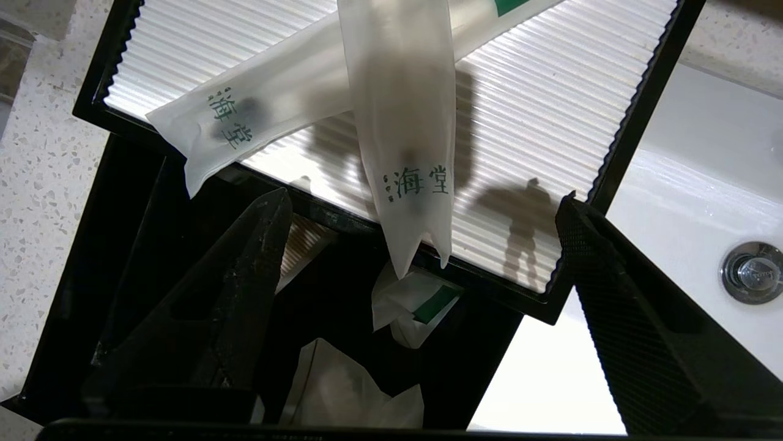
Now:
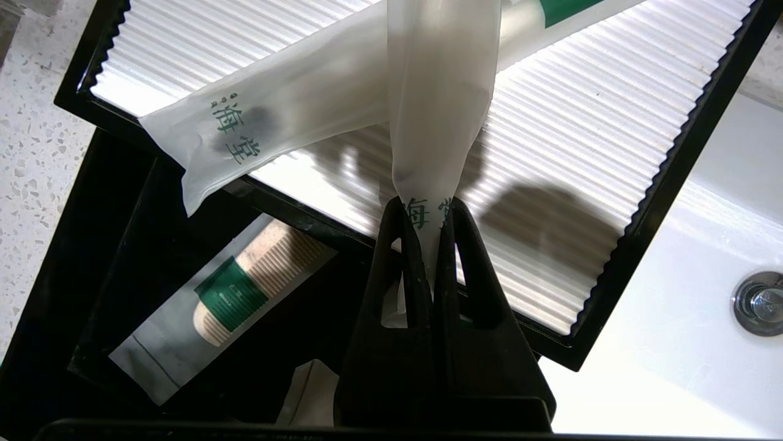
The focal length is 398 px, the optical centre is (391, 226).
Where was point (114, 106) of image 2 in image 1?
[124, 113]
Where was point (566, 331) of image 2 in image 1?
[542, 289]
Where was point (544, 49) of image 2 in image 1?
[500, 36]
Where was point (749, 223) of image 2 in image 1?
[730, 196]
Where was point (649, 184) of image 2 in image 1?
[607, 151]
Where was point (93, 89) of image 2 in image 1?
[106, 100]
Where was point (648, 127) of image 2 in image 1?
[601, 101]
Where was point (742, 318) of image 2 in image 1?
[732, 288]
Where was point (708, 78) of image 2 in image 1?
[651, 54]
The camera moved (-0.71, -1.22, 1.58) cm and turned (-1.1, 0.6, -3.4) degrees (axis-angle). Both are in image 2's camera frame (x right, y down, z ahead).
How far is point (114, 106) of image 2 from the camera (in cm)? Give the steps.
Match in image 1: (124, 113)
Lens distortion: small
Without the rotation = (124, 113) rotated by (1.1, -0.6, 3.4) degrees = (124, 88)
Shift in y = 88 - 106 = -18 px
Pixels from centre = 88 - 226 = -138 px
Depth = (focal length × move down - pixels from centre × move ahead) / shift = (398 × (-1.22) - (-138) × 1.58) / (-18) = (-485.56 - (-218.04)) / (-18) = -267.52 / (-18) = 14.9 cm
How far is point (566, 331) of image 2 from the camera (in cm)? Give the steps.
Match in image 1: (542, 289)
Lens distortion: small
Without the rotation = (542, 289) rotated by (1.1, -0.6, 3.4) degrees = (533, 290)
Shift in y = 290 - 331 = -41 px
Pixels from centre = 290 - 226 = 64 px
Depth = (focal length × move down - pixels from centre × move ahead) / shift = (398 × (-1.22) - 64 × 1.58) / (-41) = (-485.56 - 101.12) / (-41) = -586.68 / (-41) = 14.3 cm
